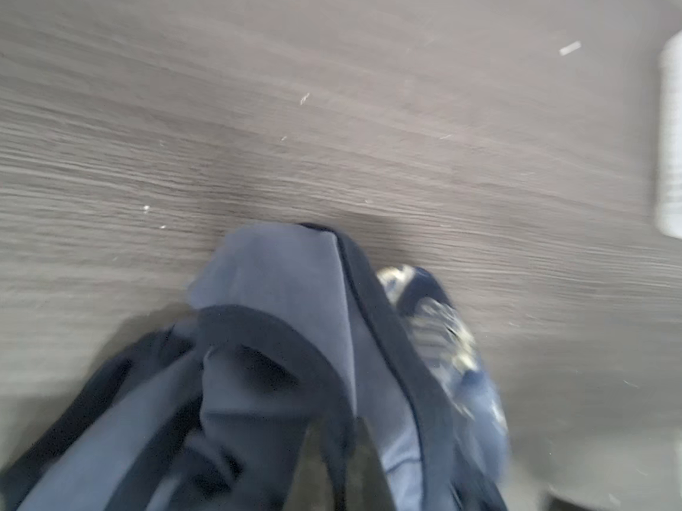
> In terms of depth, which comes first from the camera: pixel column 313, row 219 or pixel column 568, row 257?
pixel column 313, row 219
> Quick one: pixel column 605, row 313 nearer the lens than pixel column 87, row 393? Answer yes or no.
no
> Which of pixel column 233, row 0 and pixel column 562, row 350 is at the front, depth-wise?
pixel column 233, row 0
> From where this photo was taken, how far away is pixel column 124, row 313? Give it in inches.
8 inches
> If I drew a straight line from pixel column 87, row 393 to pixel column 568, row 257, how long would it be? Give it in inches.
14 inches
> What is the Euclidean distance between pixel column 124, row 313 and pixel column 233, row 0? Give it in inches.
7 inches
